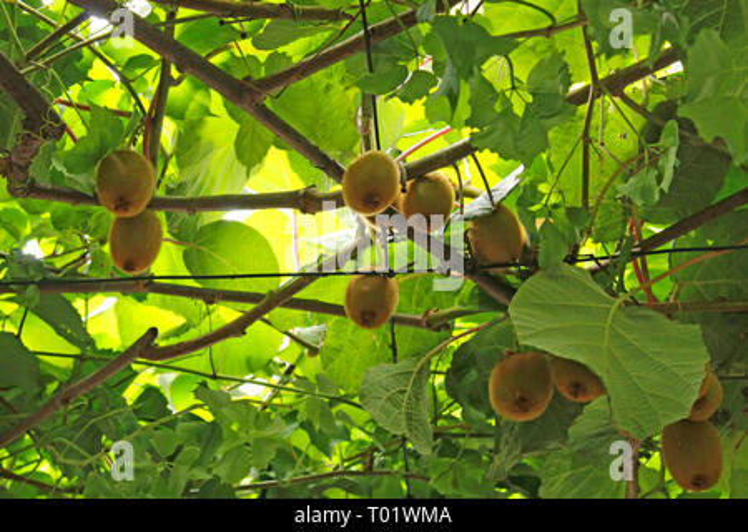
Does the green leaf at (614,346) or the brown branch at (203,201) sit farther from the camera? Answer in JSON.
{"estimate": "brown branch"}
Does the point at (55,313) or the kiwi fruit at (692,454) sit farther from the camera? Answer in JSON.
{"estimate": "point at (55,313)"}
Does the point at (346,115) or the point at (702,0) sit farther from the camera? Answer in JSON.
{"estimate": "point at (346,115)"}
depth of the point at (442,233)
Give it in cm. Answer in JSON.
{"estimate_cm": 116.7}
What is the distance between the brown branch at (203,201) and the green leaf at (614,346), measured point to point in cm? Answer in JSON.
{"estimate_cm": 40.7}
